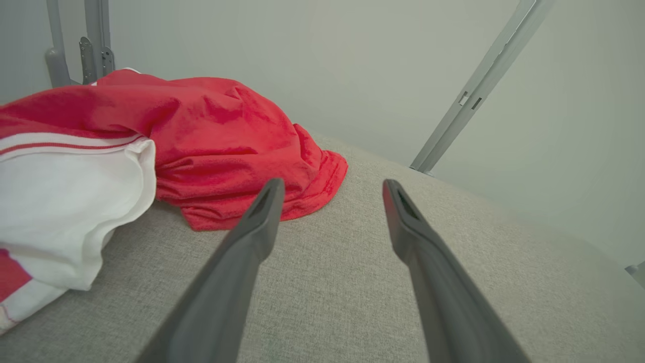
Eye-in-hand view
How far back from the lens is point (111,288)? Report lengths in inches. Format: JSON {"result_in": 6.1}
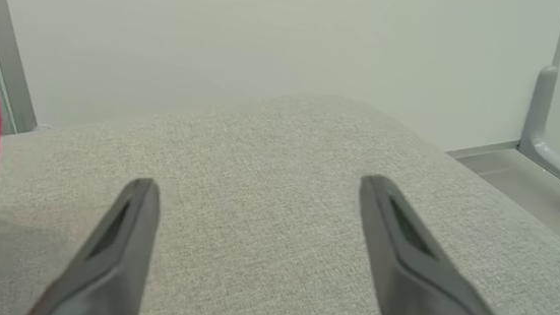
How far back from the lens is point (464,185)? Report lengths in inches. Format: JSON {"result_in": 15.9}
